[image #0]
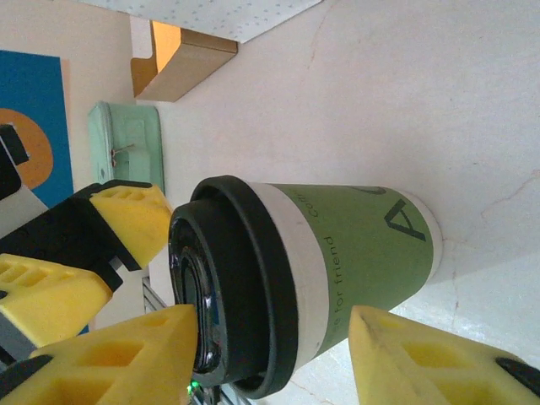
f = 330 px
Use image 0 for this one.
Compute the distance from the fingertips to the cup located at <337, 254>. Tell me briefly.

The fingertips are 4.1 centimeters from the cup located at <337, 254>.

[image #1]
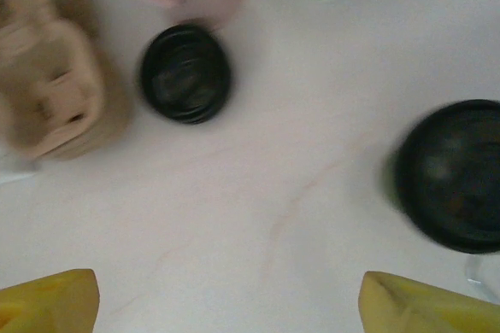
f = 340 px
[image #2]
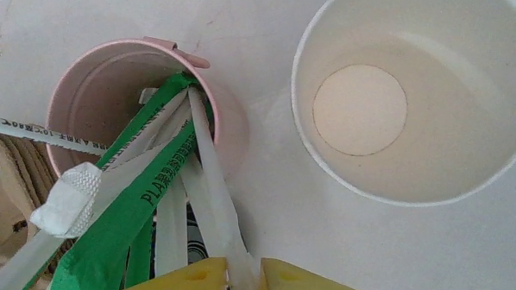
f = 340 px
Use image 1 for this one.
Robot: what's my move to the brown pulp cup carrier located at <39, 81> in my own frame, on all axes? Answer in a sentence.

I'd say 17.8 centimeters to the left, 0.3 centimeters up and 24.5 centimeters forward.

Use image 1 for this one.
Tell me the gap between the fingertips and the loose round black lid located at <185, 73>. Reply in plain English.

Around 26.4 centimeters to the loose round black lid located at <185, 73>.

